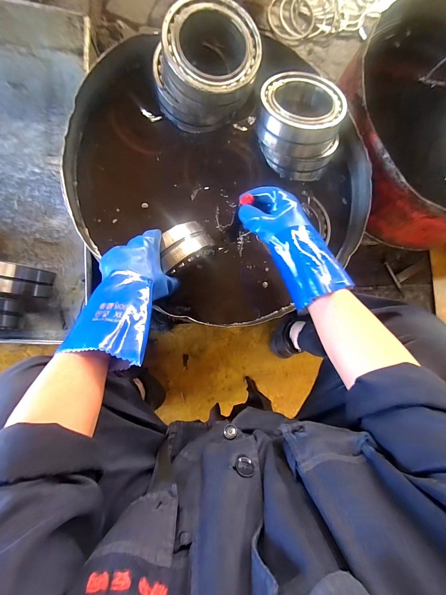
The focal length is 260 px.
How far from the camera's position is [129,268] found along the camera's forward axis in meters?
0.375

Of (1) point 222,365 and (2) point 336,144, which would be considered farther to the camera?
(1) point 222,365

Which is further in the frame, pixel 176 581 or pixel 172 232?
pixel 172 232

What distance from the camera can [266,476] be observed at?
0.256 meters

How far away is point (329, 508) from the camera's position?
205mm

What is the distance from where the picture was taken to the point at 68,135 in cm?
44.8

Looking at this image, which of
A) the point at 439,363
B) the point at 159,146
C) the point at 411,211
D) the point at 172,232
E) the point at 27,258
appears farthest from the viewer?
the point at 27,258

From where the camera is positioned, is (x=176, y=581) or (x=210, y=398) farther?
(x=210, y=398)

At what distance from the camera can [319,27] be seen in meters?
0.956

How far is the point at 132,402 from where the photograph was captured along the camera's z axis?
43.1cm

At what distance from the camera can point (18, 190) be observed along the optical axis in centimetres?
64.3

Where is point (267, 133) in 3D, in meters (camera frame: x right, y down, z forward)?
(0.088, -0.325, 0.522)

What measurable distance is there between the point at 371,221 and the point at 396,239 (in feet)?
0.362

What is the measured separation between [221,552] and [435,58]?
107.7 centimetres

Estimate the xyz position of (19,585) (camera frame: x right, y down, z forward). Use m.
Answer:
(-0.132, 0.187, 0.171)

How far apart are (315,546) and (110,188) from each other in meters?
0.573

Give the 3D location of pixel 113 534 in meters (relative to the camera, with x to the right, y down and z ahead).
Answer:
(-0.089, 0.193, 0.214)

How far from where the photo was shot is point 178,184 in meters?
0.526

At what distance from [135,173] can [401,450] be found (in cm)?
57.2

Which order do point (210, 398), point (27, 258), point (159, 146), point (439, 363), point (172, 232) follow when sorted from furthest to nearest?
point (210, 398) > point (27, 258) > point (159, 146) > point (172, 232) > point (439, 363)

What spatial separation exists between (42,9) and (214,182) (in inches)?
21.14

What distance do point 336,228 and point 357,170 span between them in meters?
0.127

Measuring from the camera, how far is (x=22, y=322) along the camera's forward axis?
579mm
